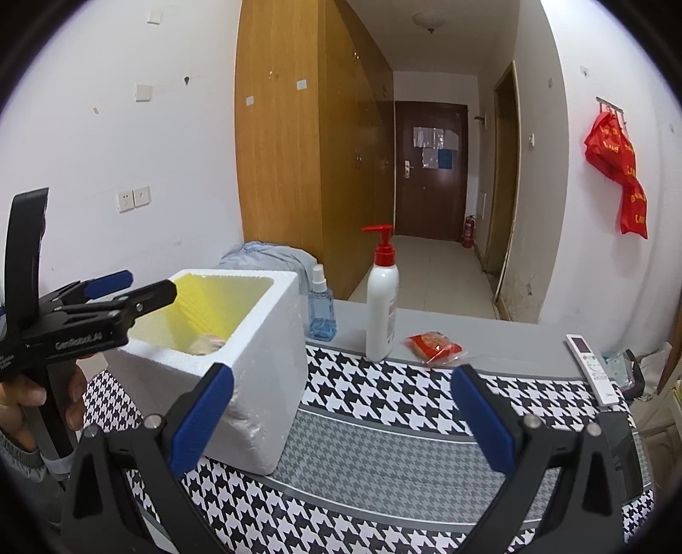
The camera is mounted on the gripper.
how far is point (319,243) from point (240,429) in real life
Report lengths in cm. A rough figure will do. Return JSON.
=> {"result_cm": 139}
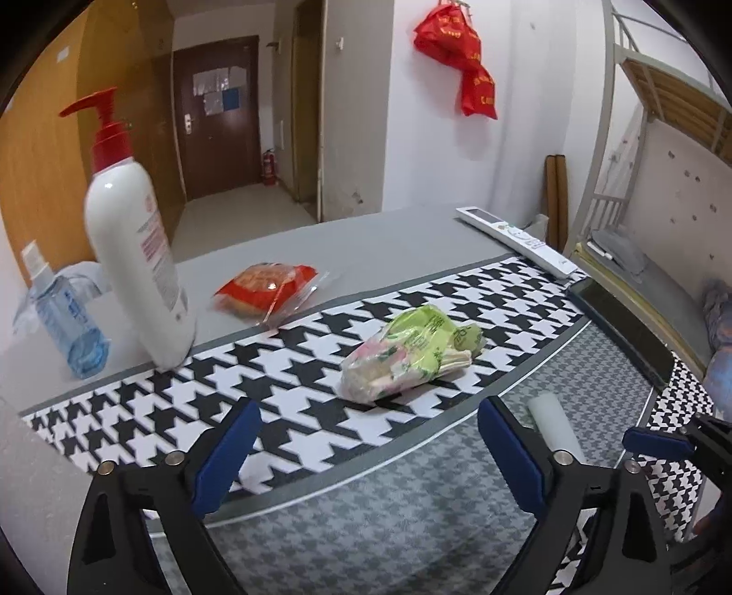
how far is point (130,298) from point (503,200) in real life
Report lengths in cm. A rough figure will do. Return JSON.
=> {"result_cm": 193}
